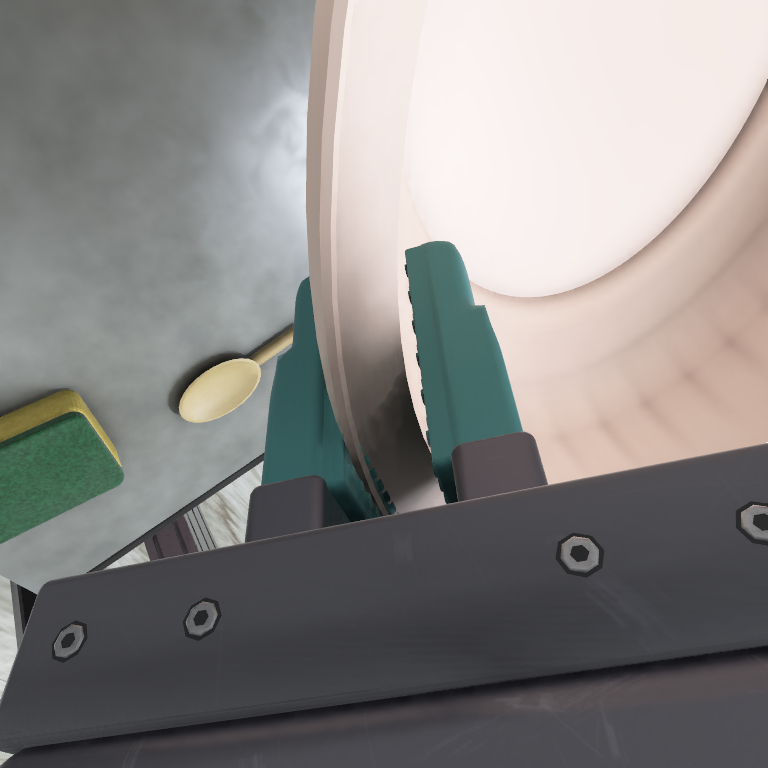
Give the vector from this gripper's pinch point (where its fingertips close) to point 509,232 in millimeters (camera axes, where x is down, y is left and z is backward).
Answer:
(-38, -40, -69)

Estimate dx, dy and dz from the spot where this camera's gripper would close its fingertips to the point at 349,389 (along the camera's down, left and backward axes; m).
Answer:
(0.015, 0.008, 0.043)

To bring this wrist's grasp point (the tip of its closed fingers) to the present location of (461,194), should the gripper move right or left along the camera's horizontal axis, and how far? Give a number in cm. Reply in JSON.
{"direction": "right", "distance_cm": 2.1}

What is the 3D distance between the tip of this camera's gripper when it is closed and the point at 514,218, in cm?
8.9

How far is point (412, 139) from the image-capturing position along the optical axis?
0.527 ft

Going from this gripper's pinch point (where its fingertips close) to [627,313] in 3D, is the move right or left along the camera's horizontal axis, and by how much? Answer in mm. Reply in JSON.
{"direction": "right", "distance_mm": 100}

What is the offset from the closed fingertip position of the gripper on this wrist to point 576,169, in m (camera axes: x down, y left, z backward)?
(-0.060, -0.063, -0.068)

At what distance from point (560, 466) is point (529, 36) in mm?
135

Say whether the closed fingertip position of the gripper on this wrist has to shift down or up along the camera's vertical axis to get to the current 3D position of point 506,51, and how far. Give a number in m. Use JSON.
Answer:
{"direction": "up", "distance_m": 0.078}

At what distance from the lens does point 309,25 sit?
1.028 feet

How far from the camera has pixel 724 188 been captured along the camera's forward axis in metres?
0.24

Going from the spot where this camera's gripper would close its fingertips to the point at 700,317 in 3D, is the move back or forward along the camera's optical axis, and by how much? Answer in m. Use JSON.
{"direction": "forward", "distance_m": 0.120}

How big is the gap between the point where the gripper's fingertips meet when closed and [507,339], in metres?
0.10

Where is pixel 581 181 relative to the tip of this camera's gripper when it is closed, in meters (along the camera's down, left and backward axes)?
(-0.057, -0.066, -0.073)

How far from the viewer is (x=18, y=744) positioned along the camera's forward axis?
6.4 centimetres

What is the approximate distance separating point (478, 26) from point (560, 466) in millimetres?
139

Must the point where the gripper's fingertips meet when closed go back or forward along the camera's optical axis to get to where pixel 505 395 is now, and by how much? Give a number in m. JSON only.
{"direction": "back", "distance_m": 0.046}

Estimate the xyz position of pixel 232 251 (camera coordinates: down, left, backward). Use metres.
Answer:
(-0.083, 0.095, -0.362)

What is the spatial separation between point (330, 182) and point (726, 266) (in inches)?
9.75

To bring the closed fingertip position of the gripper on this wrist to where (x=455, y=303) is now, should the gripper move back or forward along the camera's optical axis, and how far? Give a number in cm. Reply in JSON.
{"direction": "back", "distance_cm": 3.0}
